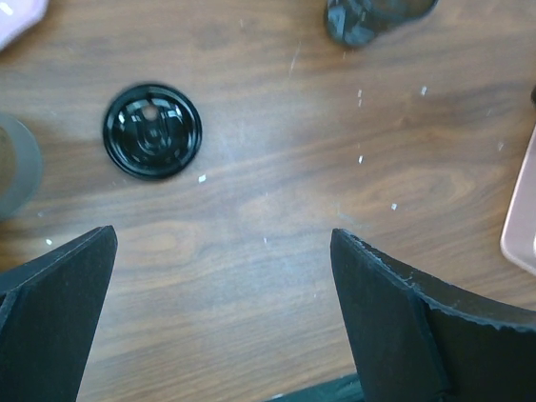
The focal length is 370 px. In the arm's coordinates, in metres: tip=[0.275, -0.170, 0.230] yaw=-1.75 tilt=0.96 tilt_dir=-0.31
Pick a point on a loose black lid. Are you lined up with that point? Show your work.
Loose black lid: at (152, 130)
Where the gripper would land if lowered straight down: (189, 224)
Offset right in the picture ≈ -0.036 m
Offset up in the picture ≈ 0.088 m
Picture right, in the arm's axes = (cos(yaw), sin(yaw)) = (cos(-1.75), sin(-1.75)) = (-0.178, -0.984)
Picture up, in the arm's axes = (-sin(yaw), cos(yaw)) = (0.984, -0.178)
Move = offset right × picture right + offset up × picture up = -0.036 × (-0.178, -0.984) + 0.088 × (0.984, -0.178) = (0.093, 0.020) m
New position = tip + move = (0.275, -0.170) + (0.093, 0.020) = (0.368, -0.150) m
Length of the move = √(0.093² + 0.020²) = 0.095 m
Lined up (within 0.02 m)? 0.095 ≥ 0.02, so no
